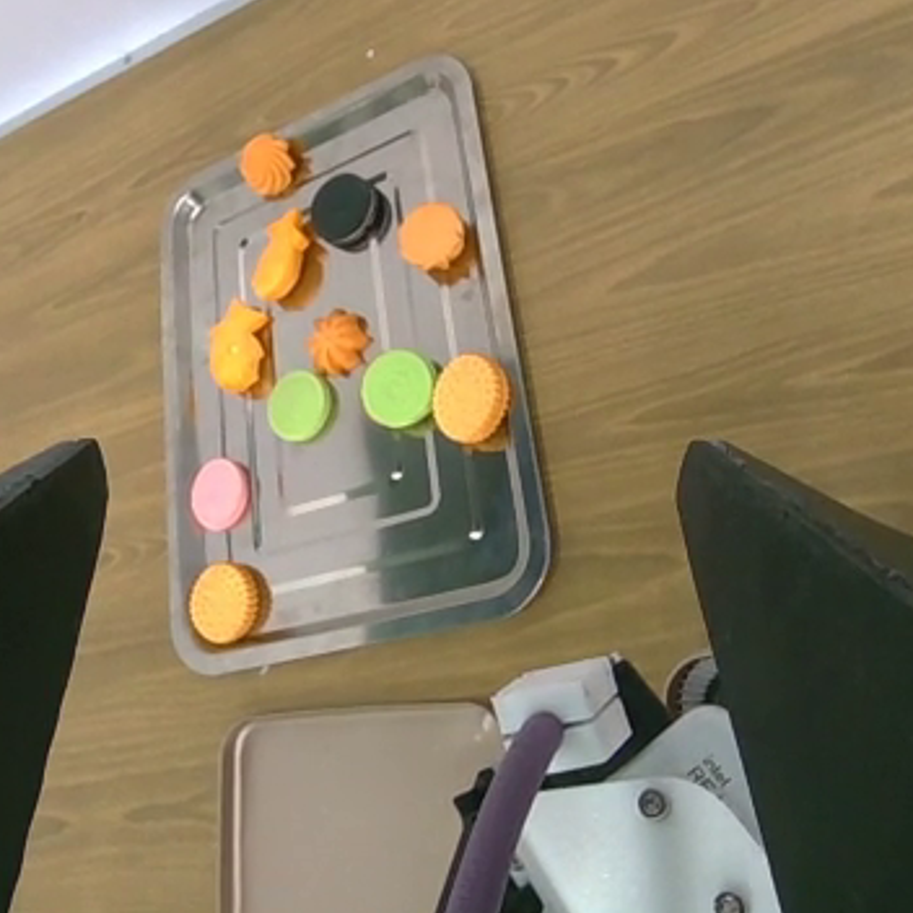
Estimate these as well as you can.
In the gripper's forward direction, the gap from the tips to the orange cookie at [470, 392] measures 25.1 centimetres.
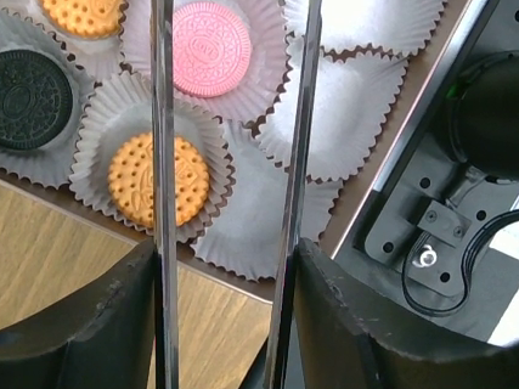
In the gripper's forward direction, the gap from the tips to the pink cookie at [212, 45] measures 12.0 centimetres.
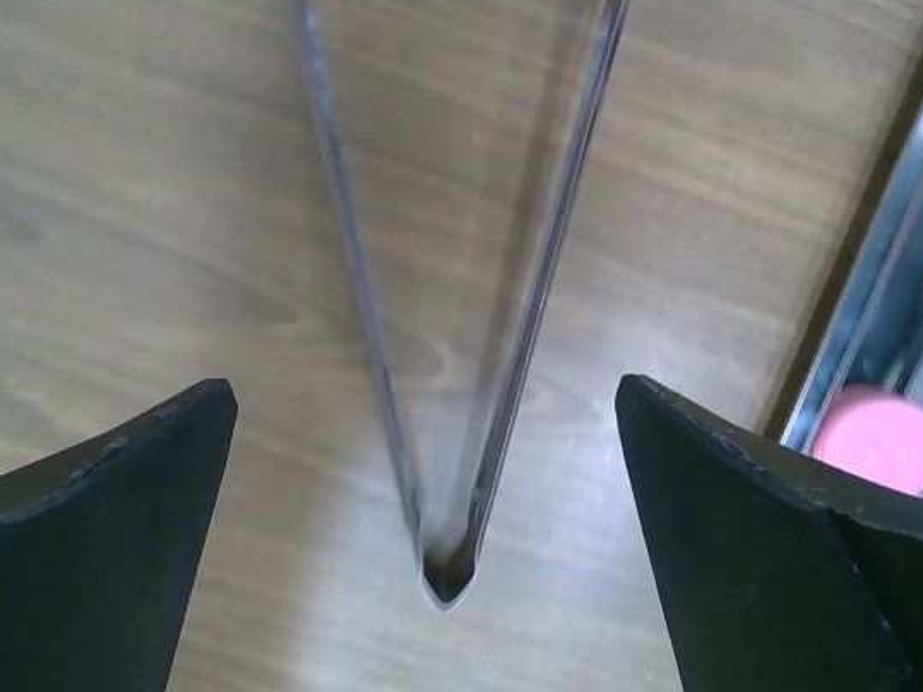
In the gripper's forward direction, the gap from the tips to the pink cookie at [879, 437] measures 3.9 centimetres.
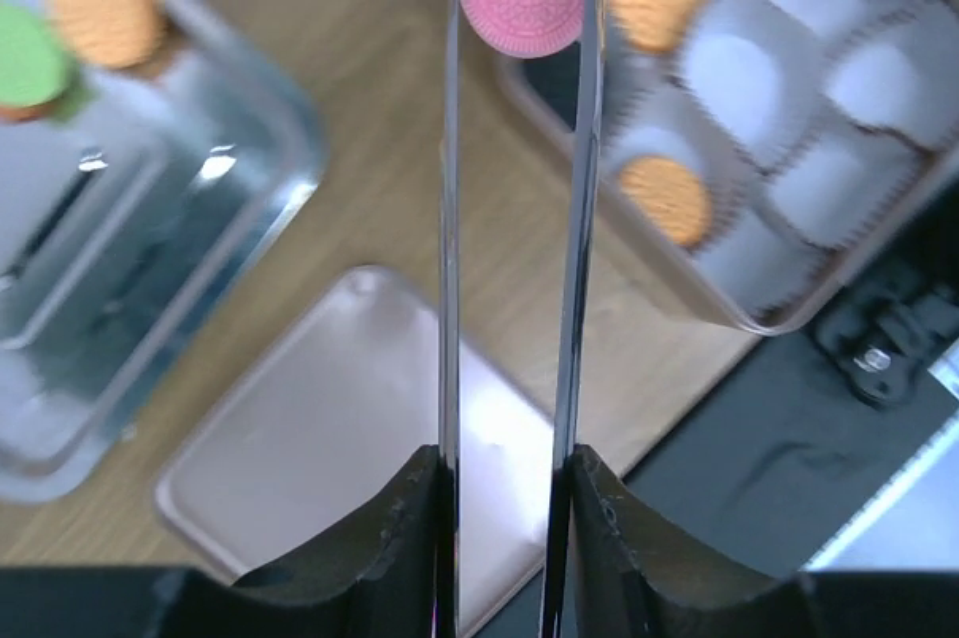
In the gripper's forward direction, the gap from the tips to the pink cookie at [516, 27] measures 12.4 centimetres.
